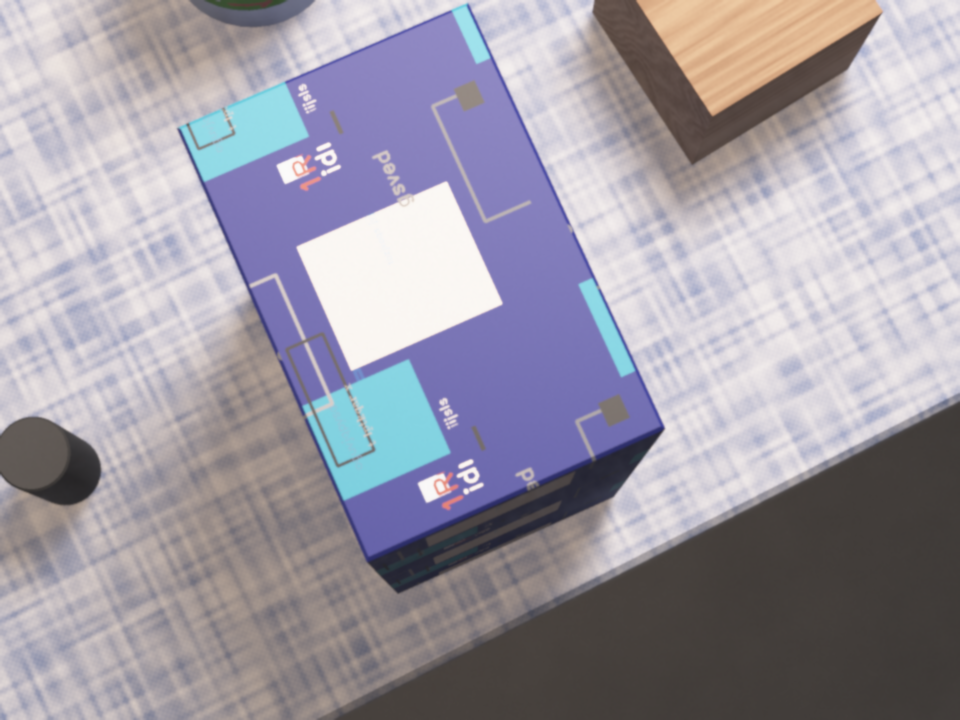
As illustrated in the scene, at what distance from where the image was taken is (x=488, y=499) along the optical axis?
0.402 m

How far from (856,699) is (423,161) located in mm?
912

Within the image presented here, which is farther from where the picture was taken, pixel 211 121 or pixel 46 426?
pixel 46 426

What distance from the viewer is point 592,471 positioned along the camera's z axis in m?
0.430

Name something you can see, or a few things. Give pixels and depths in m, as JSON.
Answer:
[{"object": "box", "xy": [426, 298], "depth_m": 0.407}]

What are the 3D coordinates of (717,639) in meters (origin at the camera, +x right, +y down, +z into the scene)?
(0.143, 0.168, 1.264)

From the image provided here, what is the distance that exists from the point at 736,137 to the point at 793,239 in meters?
0.032

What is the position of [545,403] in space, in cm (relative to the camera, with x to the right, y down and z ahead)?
(1.3, 0.8, 40.4)

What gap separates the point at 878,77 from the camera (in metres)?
0.577

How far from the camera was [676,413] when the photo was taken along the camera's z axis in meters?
0.563

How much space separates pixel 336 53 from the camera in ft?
1.896

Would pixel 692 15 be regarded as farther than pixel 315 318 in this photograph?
Yes

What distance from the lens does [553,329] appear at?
16.00 inches

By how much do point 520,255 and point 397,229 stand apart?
2.4 cm

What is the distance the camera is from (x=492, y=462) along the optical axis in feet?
1.321

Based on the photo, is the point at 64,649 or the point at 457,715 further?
the point at 457,715

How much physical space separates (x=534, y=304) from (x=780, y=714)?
2.936 ft

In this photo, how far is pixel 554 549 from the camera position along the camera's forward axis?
0.558 metres
